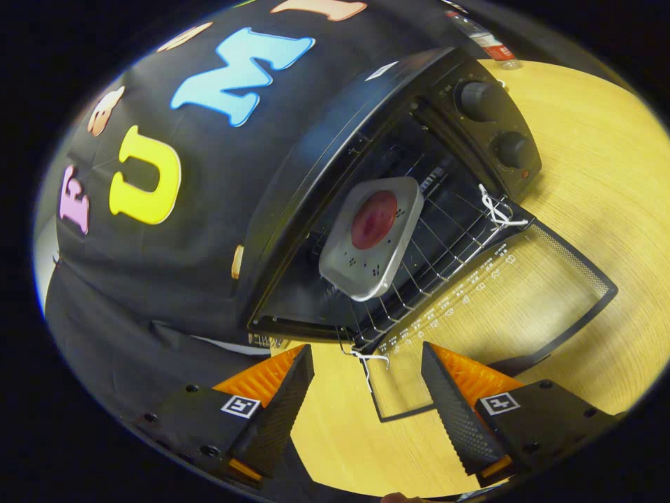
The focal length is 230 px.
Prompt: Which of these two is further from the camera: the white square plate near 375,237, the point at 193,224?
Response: point at 193,224

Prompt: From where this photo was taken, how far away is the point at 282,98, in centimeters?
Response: 43.5

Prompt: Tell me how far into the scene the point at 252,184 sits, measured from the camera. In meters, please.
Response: 0.553

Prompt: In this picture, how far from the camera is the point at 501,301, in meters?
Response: 0.162

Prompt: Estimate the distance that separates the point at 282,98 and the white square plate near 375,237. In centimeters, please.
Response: 52.2

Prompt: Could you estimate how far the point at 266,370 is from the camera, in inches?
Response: 4.1

